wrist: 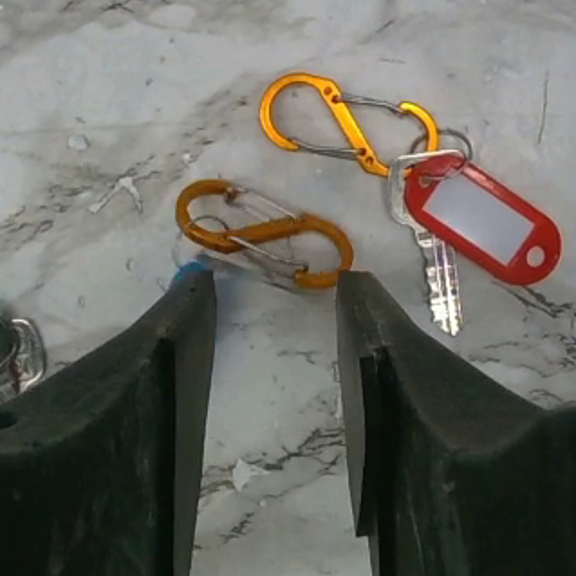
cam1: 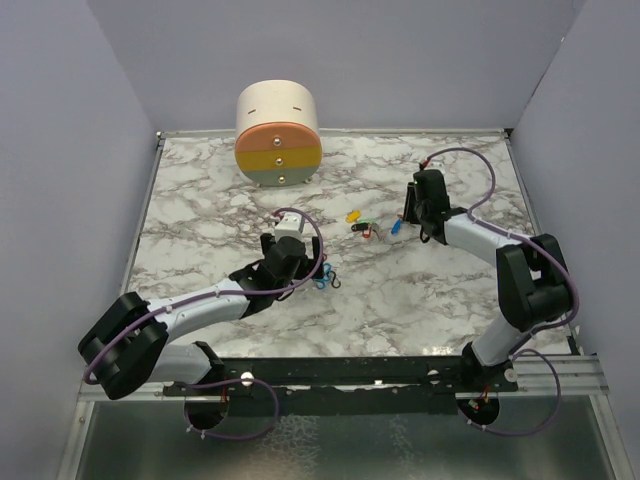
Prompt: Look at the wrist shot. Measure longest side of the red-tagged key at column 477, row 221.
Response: about 0.049m

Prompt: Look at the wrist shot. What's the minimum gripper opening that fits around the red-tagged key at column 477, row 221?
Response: about 0.022m

